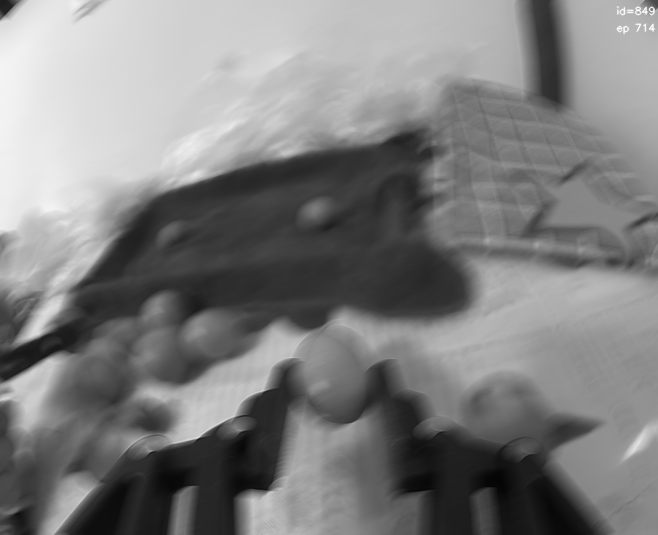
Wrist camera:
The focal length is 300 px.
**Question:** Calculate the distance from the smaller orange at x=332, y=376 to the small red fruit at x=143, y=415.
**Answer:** 127 millimeters.

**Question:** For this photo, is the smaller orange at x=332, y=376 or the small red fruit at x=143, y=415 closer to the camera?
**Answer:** The smaller orange.

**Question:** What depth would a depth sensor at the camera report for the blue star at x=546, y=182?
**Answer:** 225 millimeters.

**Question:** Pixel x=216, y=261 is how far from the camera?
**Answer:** 260 millimeters.

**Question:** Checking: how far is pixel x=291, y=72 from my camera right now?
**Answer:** 402 millimeters.

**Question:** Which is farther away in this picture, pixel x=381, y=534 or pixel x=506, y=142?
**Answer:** Pixel x=506, y=142.

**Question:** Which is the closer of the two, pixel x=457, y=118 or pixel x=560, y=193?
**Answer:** Pixel x=560, y=193.

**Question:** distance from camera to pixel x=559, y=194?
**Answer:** 208 millimeters.

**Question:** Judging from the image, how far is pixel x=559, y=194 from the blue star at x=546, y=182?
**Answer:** 23 millimeters.

